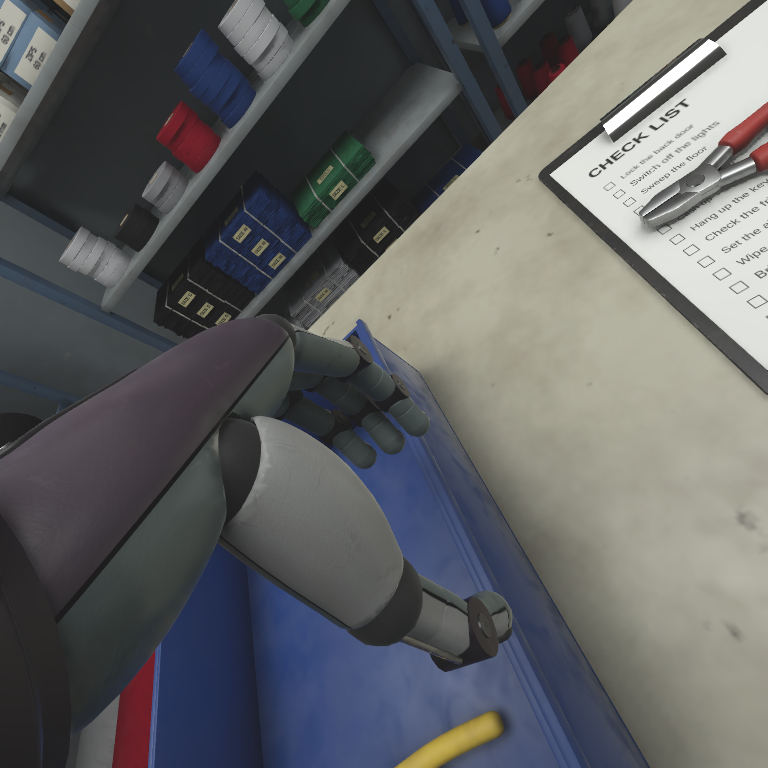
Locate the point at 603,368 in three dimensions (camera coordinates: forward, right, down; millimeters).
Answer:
(312, 168, -12)

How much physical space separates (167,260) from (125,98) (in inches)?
22.06

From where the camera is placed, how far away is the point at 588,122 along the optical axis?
0.427 meters

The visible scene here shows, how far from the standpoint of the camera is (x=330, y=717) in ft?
1.087

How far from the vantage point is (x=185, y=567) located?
64mm

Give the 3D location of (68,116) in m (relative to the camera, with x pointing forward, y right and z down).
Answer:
(1.318, -1.018, -0.863)

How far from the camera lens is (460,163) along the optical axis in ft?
5.128

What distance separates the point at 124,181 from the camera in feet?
4.848

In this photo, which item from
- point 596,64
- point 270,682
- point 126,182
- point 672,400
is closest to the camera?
point 672,400

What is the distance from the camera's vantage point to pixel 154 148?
144.2 centimetres

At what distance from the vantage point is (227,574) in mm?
448

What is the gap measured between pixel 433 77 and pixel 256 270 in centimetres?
86.3

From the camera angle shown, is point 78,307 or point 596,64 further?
point 78,307

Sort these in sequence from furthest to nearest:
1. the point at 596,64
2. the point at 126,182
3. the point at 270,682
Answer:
the point at 126,182, the point at 596,64, the point at 270,682

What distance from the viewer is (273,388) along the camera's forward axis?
0.104 metres

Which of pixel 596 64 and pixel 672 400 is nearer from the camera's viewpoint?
pixel 672 400

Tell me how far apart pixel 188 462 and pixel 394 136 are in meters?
1.510

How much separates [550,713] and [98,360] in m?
2.234

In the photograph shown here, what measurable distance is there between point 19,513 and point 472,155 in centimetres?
176.3

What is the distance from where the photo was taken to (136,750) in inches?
45.57

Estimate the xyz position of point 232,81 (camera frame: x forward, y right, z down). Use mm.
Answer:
(1098, -407, -813)

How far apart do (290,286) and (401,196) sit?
1.934ft

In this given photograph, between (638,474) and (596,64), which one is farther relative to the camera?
(596,64)
